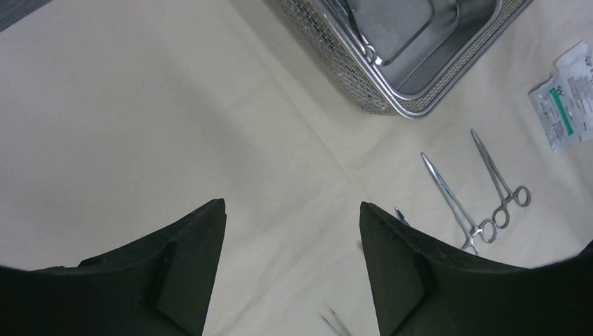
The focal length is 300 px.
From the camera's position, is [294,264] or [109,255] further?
[294,264]

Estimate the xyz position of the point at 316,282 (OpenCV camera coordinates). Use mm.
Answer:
(21, 117, 313)

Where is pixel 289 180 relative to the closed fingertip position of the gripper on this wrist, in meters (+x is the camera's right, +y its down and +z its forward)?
(-0.004, -0.008, 0.143)

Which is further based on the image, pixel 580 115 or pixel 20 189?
pixel 580 115

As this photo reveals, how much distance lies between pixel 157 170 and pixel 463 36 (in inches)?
12.85

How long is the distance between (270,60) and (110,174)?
0.17 metres

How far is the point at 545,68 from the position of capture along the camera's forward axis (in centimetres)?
37.9

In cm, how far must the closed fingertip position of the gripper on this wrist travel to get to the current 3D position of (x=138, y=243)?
7.4

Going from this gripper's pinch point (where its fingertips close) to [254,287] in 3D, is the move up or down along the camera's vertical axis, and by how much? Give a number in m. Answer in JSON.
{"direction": "down", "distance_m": 0.096}

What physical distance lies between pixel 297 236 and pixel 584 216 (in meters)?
0.44

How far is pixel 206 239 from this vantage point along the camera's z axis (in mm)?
118

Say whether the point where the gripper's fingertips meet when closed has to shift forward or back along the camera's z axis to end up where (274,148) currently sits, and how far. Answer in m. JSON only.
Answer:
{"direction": "forward", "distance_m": 0.135}

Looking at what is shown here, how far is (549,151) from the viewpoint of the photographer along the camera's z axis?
399 mm

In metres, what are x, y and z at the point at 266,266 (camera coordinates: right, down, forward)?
(-0.029, 0.094, 0.295)

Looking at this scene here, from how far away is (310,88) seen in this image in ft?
0.95

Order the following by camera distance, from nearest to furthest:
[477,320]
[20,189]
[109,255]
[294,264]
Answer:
[477,320], [109,255], [20,189], [294,264]

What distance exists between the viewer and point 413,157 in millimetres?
334

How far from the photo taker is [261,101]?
0.907ft

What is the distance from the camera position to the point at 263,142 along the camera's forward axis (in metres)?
0.28

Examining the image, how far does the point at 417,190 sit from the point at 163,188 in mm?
263

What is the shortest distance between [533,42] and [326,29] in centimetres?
30.7

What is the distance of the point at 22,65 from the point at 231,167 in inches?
6.71

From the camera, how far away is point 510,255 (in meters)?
0.40

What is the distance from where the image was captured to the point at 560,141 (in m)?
0.40

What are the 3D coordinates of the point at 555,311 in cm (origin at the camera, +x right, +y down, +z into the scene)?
(3.6, 2.0, 4.1)

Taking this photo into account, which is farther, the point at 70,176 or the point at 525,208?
the point at 525,208

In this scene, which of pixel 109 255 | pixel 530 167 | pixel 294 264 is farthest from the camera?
pixel 530 167
